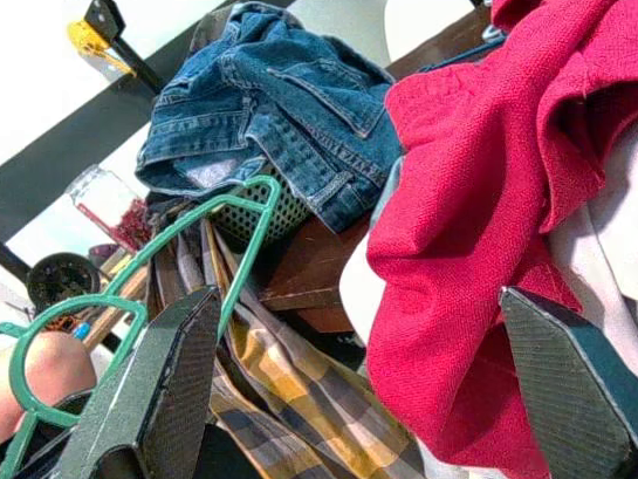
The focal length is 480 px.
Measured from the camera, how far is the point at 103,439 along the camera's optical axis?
67 mm

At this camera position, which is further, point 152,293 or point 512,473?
point 152,293

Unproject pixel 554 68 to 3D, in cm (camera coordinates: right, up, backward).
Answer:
(7.3, 5.3, -14.7)

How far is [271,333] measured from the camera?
0.493m

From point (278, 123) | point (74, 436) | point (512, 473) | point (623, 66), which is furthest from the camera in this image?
point (278, 123)

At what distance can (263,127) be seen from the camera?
0.470 m

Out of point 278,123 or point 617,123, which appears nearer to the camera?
point 617,123

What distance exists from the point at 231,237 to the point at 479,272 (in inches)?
15.89

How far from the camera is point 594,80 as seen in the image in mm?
132

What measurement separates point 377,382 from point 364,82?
1.495ft

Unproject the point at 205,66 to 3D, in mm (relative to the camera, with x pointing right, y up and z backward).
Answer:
(-125, 191, -528)

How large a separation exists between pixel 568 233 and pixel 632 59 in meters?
0.056

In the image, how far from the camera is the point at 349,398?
527 mm

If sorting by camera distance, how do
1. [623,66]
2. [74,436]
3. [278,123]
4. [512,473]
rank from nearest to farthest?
1. [74,436]
2. [623,66]
3. [512,473]
4. [278,123]

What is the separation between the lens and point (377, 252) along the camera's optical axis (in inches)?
7.24

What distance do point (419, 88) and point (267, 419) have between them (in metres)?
0.397

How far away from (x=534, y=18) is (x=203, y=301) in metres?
0.156

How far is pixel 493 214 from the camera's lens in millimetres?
158

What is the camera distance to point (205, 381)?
9.4cm

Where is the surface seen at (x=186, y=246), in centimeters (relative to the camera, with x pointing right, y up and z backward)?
(-14.3, -0.8, -51.7)

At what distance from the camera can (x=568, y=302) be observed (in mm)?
161

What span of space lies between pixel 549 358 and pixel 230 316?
0.431m

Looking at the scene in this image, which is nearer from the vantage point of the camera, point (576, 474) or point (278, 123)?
point (576, 474)
